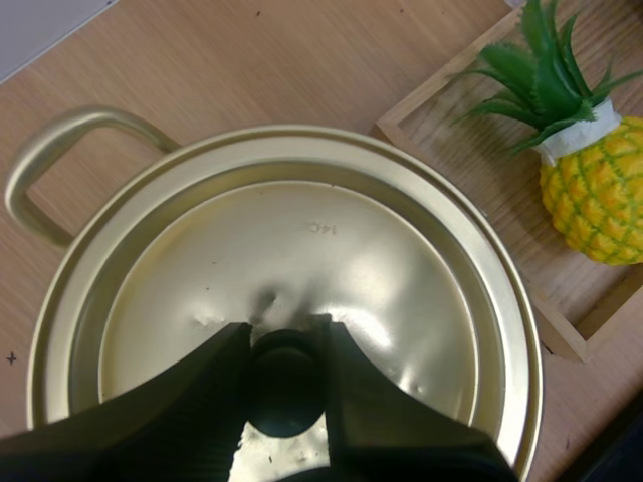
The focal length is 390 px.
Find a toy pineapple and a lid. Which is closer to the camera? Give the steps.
Toy pineapple: at (590, 148), depth ≈ 16.9 cm
Lid: at (266, 226), depth ≈ 14.3 cm
Compare the depths: 14.3 < 16.9
Closer: lid
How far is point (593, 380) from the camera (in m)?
0.22
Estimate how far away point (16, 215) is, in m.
0.12
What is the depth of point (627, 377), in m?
0.22
